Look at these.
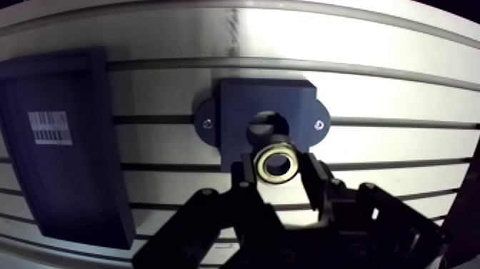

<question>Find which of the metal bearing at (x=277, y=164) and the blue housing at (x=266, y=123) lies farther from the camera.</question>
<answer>The blue housing</answer>
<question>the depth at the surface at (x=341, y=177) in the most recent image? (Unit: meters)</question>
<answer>0.269 meters</answer>
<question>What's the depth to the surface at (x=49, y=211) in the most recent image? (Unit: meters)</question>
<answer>0.272 meters</answer>
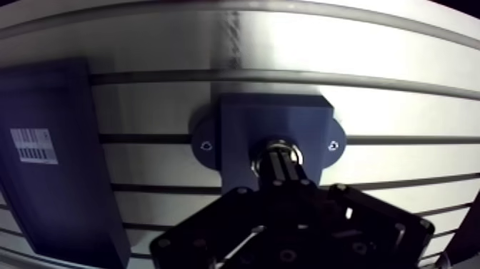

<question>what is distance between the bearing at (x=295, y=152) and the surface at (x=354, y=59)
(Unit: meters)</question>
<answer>0.081 meters</answer>
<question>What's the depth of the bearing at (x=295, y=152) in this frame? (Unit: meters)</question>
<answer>0.178 meters</answer>
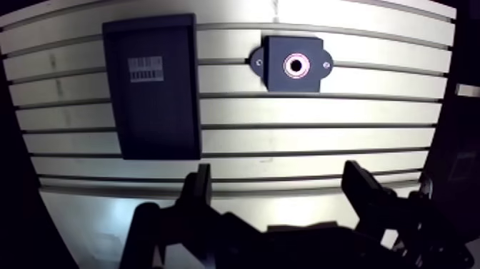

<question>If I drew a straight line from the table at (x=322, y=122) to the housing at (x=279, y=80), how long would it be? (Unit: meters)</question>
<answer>0.111 meters</answer>
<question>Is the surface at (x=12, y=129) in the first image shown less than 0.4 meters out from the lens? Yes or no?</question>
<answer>Yes</answer>
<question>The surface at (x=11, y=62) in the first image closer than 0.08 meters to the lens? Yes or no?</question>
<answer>No</answer>
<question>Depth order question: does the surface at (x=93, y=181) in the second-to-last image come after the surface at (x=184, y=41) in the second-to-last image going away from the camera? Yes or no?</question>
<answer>Yes</answer>
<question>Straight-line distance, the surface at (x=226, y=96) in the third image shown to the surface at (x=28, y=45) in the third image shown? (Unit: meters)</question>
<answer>0.344 meters</answer>
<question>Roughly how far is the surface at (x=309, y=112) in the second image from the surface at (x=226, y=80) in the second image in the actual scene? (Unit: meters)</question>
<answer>0.061 meters</answer>
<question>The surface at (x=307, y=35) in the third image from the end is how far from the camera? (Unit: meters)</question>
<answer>0.207 meters</answer>
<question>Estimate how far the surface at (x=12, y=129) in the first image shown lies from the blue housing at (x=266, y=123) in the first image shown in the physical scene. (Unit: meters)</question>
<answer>0.257 meters</answer>
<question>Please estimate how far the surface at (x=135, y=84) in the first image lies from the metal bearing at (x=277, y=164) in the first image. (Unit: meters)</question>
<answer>0.135 meters</answer>
